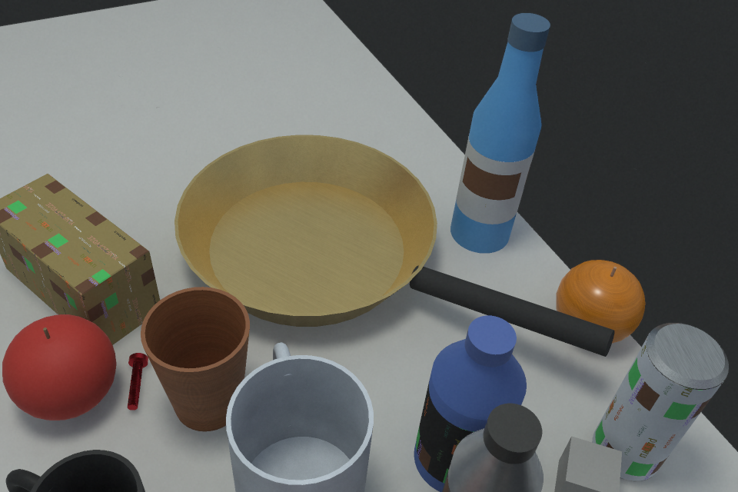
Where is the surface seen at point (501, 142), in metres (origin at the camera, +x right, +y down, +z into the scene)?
(0.113, -0.088, 0.615)

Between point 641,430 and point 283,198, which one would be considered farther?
point 283,198

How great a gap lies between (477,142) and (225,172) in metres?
0.255

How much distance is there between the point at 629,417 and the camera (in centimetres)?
50.7

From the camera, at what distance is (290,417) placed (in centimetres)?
53.4

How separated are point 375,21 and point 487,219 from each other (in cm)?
169.0

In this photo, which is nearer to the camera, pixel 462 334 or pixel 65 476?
pixel 65 476

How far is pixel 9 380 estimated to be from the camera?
51.6cm

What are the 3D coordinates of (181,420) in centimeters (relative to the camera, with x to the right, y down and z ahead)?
(-14.5, 13.4, 55.8)

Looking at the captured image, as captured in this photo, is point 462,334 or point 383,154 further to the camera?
point 383,154

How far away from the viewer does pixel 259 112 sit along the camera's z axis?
849mm

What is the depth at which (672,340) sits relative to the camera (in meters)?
0.479

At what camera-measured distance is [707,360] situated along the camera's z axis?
46.9 cm

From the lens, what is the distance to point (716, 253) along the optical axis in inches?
63.31

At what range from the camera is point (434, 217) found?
0.677 metres

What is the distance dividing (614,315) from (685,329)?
0.110 metres

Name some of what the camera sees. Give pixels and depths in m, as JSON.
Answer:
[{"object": "cup", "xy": [197, 343], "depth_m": 0.564}, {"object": "box", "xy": [76, 257], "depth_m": 0.573}]

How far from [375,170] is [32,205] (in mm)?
322
